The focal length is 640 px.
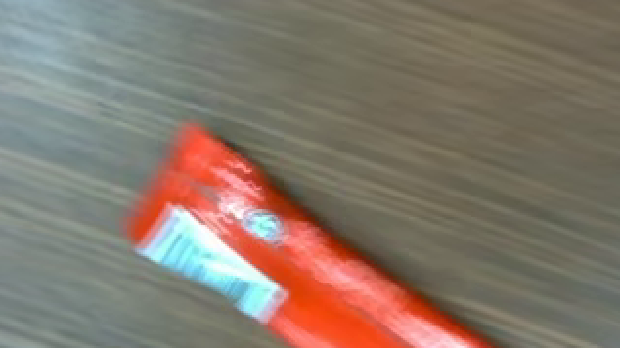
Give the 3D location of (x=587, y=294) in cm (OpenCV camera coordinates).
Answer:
(6.8, 3.0, 15.2)

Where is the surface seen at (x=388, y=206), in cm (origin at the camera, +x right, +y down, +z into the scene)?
(2.0, 0.8, 15.6)

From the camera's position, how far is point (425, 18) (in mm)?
153

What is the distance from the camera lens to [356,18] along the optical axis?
15.5 centimetres

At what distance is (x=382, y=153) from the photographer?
156 millimetres

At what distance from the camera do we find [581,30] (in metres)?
0.15

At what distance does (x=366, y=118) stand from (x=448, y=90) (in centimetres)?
2.1

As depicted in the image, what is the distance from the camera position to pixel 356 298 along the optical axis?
0.519ft

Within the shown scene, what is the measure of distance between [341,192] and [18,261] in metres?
0.09

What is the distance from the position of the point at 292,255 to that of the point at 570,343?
0.07 meters

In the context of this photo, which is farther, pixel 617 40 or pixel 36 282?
pixel 36 282

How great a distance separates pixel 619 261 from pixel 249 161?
94 mm

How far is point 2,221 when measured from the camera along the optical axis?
0.553 feet

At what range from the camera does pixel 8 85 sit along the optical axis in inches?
6.55

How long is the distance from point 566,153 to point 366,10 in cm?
5.9

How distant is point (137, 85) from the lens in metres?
0.16

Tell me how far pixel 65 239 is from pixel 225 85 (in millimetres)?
58

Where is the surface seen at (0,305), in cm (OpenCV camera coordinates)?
(-8.1, 3.5, 17.0)

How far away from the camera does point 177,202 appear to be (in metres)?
0.16
